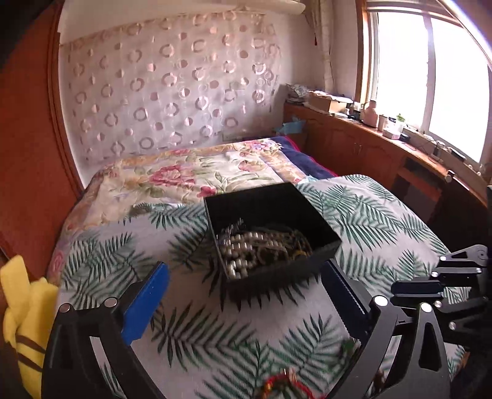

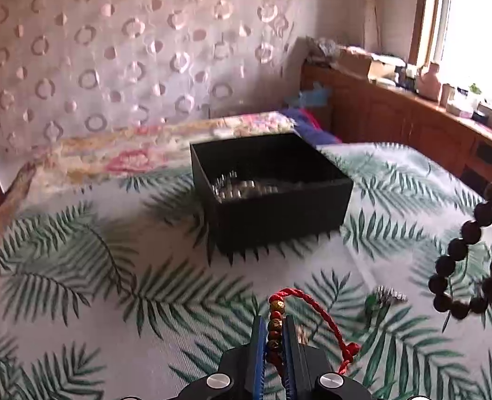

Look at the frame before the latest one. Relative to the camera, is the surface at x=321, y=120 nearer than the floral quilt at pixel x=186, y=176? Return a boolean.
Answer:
False
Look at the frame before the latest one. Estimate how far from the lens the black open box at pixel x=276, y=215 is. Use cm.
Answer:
28.5 cm.
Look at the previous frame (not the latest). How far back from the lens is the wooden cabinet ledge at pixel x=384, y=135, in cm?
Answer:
105.6 cm.
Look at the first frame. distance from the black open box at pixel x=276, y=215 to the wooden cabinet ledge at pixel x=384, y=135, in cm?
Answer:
138.0 cm.
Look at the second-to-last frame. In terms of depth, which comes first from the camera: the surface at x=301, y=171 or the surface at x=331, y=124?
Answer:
The surface at x=301, y=171.
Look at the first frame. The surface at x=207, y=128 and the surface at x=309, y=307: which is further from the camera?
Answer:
The surface at x=207, y=128.
